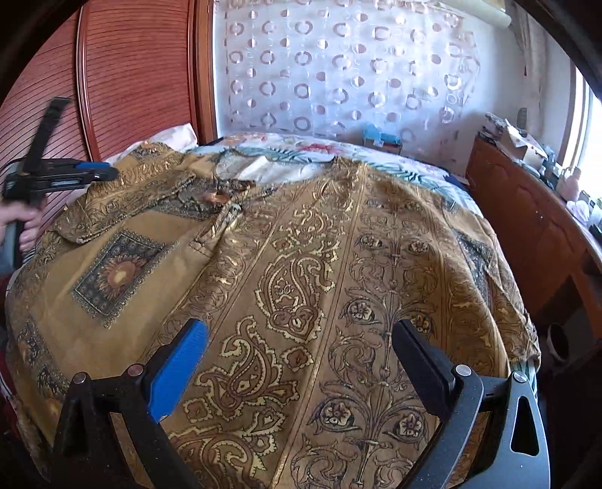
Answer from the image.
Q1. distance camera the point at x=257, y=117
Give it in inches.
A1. Approximately 73.1 in

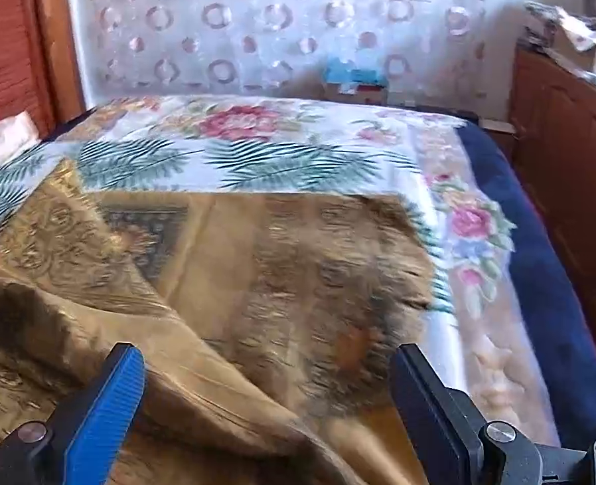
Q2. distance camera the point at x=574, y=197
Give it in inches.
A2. Approximately 53.2 in

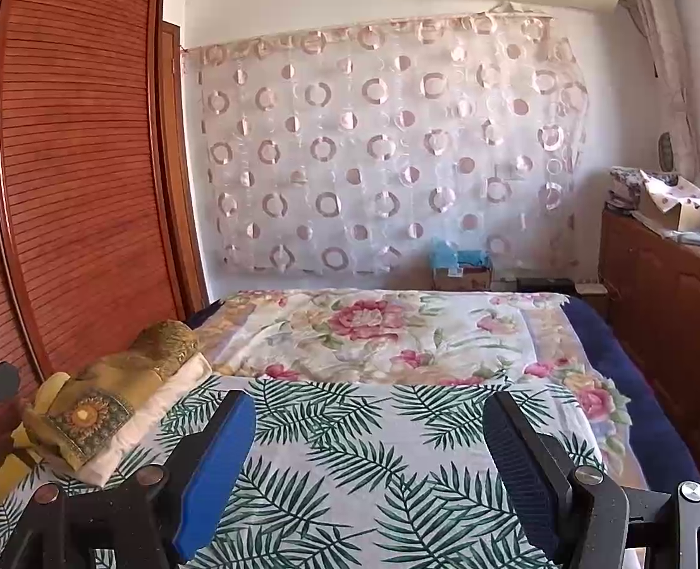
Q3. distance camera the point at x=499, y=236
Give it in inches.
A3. Approximately 80.2 in

